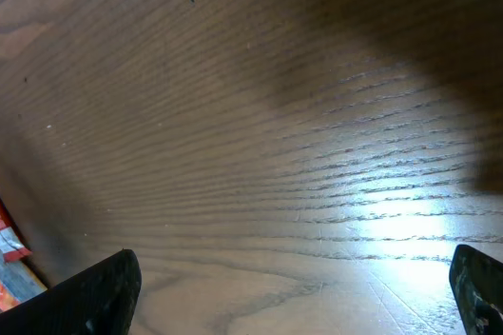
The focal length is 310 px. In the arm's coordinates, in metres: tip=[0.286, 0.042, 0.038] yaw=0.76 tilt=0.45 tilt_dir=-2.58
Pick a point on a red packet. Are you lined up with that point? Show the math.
Red packet: pixel (13, 249)
Spot straight below the gripper: (339, 203)
Offset right in the image ~ -0.340 m
Offset up in the image ~ -0.130 m
Image right, in the arm's axes = (cos(yaw), sin(yaw)) = (cos(0.76), sin(0.76)) = (0.725, 0.689)
Image up, in the arm's axes = (-sin(yaw), cos(yaw)) = (-0.689, 0.725)
Move = offset right * image right + offset up * image up = -0.340 * (0.725, 0.689) + (-0.130) * (-0.689, 0.725) = (-0.157, -0.329) m
Target = tip + move = (0.286, 0.042) + (-0.157, -0.329) = (0.129, -0.287) m
Distance to move = sqrt((-0.157)**2 + (-0.329)**2) = 0.365 m
Lined up (within 0.02 m)? 0.365 >= 0.02, so no
